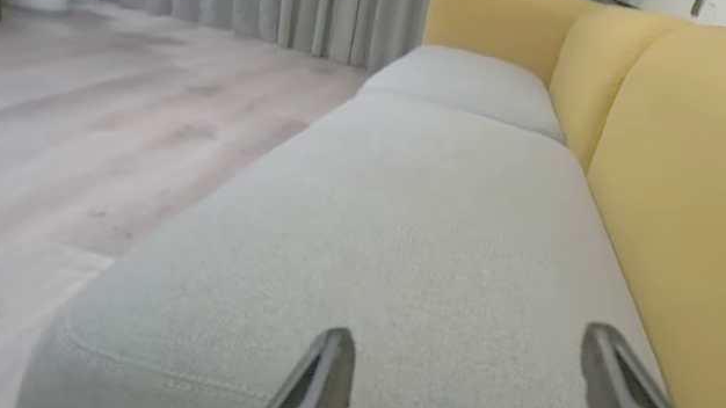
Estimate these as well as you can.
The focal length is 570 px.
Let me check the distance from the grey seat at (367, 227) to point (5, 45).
2.29 meters.
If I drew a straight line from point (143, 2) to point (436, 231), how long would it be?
3.49 meters.
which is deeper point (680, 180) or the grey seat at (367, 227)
Point (680, 180).
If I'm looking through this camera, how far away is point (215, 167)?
1.70 meters.
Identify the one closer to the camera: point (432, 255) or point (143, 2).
Point (432, 255).
